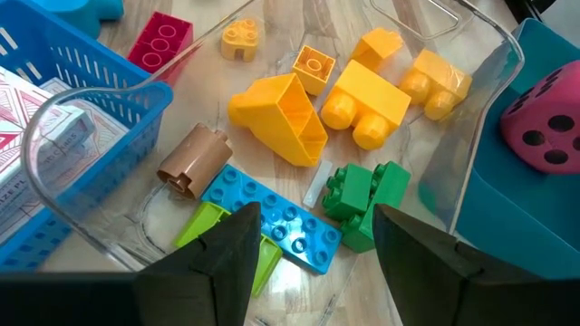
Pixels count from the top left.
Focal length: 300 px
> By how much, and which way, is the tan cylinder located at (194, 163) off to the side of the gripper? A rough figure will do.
7cm left
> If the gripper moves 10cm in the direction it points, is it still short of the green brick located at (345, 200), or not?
No
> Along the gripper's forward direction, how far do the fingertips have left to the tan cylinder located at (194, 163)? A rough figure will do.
8cm
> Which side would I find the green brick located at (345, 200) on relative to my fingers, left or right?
Right
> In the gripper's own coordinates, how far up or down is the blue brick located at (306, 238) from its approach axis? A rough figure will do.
6cm down
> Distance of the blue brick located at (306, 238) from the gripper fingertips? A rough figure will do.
10cm
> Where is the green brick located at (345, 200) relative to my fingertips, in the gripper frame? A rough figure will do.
3cm right; 4cm down; 8cm forward
